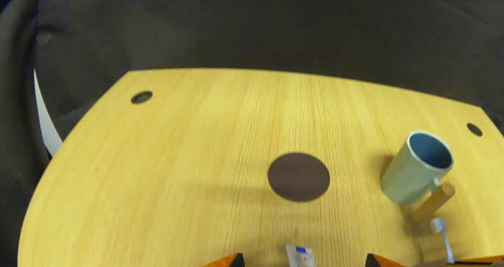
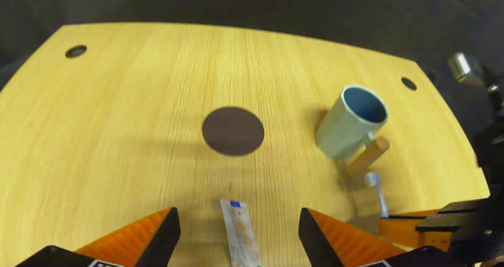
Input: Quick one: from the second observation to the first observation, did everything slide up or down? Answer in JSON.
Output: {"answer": "down"}
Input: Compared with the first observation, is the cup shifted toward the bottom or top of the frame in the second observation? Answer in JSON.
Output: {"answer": "top"}
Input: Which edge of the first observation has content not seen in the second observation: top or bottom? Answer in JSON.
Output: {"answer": "top"}
